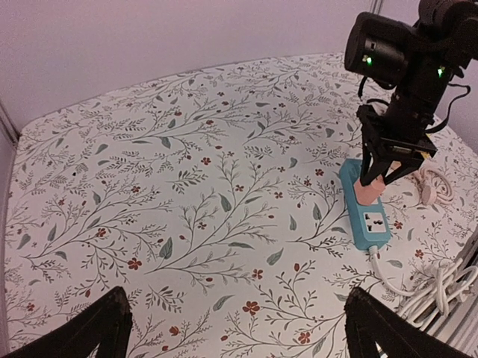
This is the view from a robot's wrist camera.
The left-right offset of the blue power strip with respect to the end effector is 0.193 meters to the right.
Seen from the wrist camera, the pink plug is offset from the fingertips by 0.188 meters to the right.
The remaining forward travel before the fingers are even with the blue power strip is 0.202 meters.
